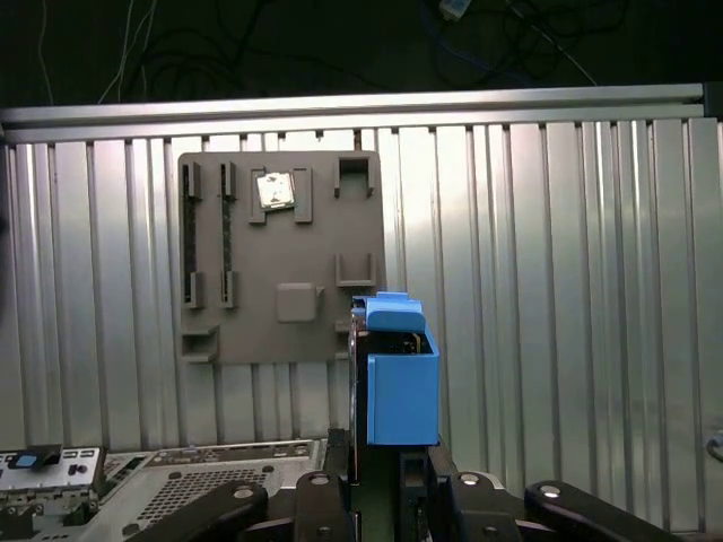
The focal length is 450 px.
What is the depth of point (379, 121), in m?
0.472
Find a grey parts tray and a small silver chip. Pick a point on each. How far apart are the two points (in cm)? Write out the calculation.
Grey parts tray: pixel (277, 256), depth ~ 46.0 cm
Small silver chip: pixel (275, 185), depth ~ 44.7 cm
Offset across the image ~ 7.1 cm
Depth offset = 46.0 - 44.7 = 1.3 cm
Total distance = sqrt(offset across the image**2 + depth offset**2) = sqrt(7.1**2 + 1.3**2) = 7.2 cm
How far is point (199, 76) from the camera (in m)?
1.298
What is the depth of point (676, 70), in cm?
134.4
